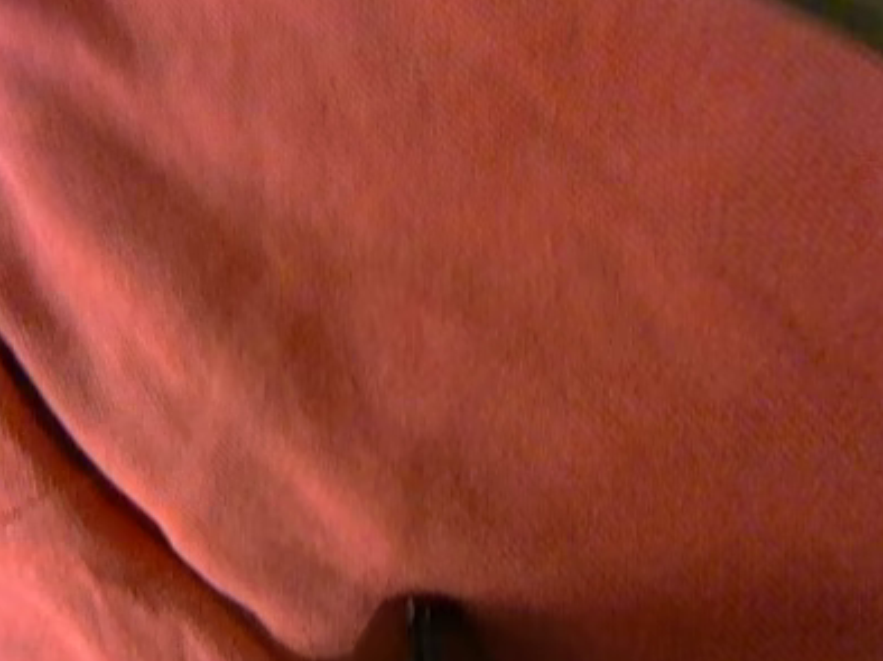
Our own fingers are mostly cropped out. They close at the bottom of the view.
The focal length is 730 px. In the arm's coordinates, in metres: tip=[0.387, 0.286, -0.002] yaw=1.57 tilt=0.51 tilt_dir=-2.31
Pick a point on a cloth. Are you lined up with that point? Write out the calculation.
Cloth: pixel (285, 294)
Spot straight below the gripper: (419, 631)
Error right in the picture ~ -0.020 m
Error up in the picture ~ 0.044 m
Picture right, in the arm's axes = (cos(yaw), sin(yaw)) = (cos(1.57), sin(1.57)) = (0.001, 1.000)
Picture up, in the arm's axes = (-sin(yaw), cos(yaw)) = (-1.000, 0.001)
Move = error right * picture right + error up * picture up = -0.020 * (0.001, 1.000) + 0.044 * (-1.000, 0.001) = (-0.044, -0.020) m
New position = tip + move = (0.387, 0.286) + (-0.044, -0.020) = (0.343, 0.266) m
Length of the move = sqrt((-0.044)**2 + (-0.020)**2) = 0.048 m
Lined up (within 0.02 m)? 0.048 >= 0.02, so no
